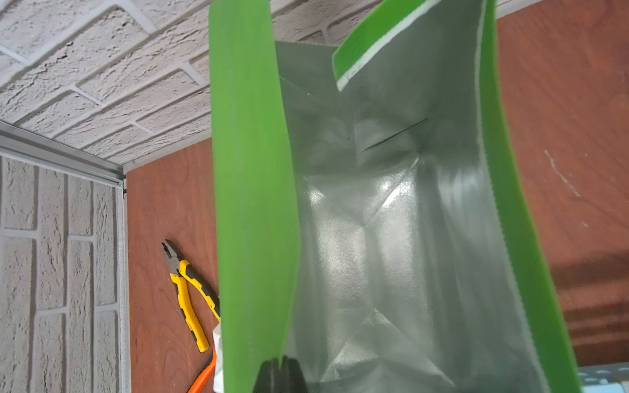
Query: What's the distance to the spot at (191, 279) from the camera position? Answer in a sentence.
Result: From the lens, the spot at (191, 279) is about 0.397 m away.
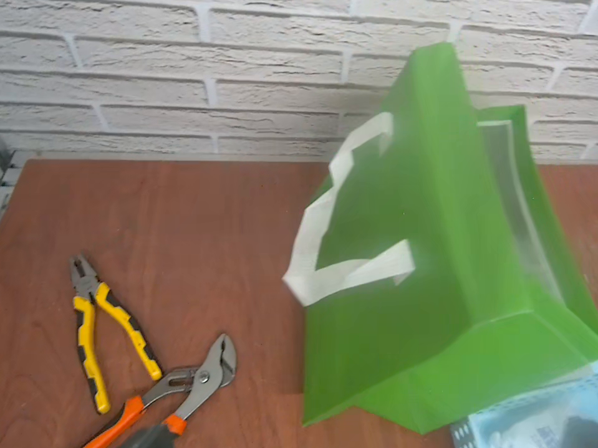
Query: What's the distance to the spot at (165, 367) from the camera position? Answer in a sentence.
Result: From the lens, the spot at (165, 367) is about 0.483 m away.
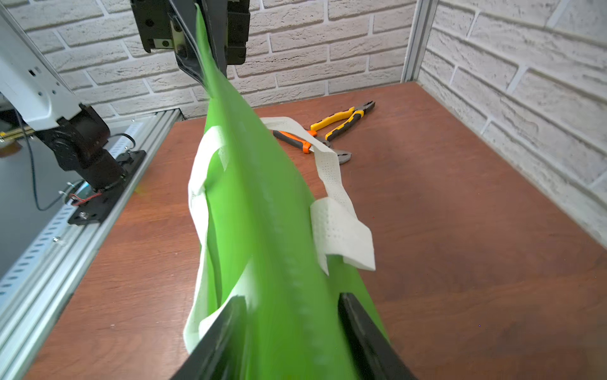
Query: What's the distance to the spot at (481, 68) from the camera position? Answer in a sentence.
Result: From the lens, the spot at (481, 68) is about 0.417 m away.
